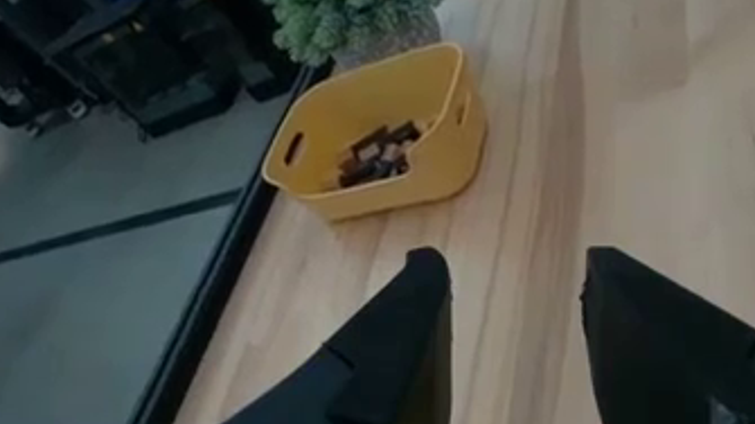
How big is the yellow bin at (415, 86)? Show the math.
Physical size: about 16.3 cm
Edges: (265, 177), (483, 106)
Size in the image = sqrt((483 - 265)^2 + (177 - 106)^2) = 229 px
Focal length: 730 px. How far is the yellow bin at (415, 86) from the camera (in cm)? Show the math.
Depth = focal length * physical size / size in the image = 730 * 16.3 / 229 = 52.0 cm
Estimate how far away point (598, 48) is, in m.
0.511
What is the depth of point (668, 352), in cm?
7.2
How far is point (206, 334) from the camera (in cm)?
51.4
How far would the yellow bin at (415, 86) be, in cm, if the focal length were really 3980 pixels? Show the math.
Depth = focal length * physical size / size in the image = 3980 * 16.3 / 229 = 283.3 cm
